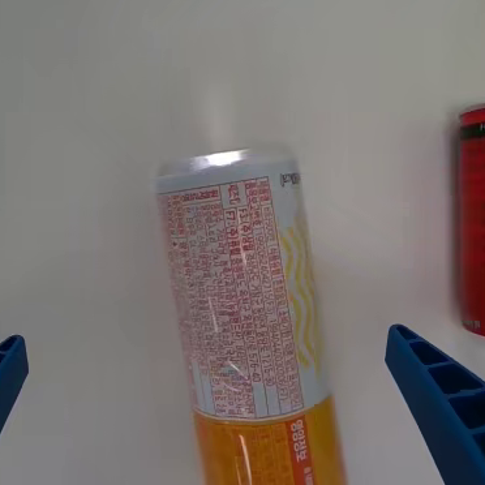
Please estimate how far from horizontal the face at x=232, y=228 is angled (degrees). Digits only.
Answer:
21
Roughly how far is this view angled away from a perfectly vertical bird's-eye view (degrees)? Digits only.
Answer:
20
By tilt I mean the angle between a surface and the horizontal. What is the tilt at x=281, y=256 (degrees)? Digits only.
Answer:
11
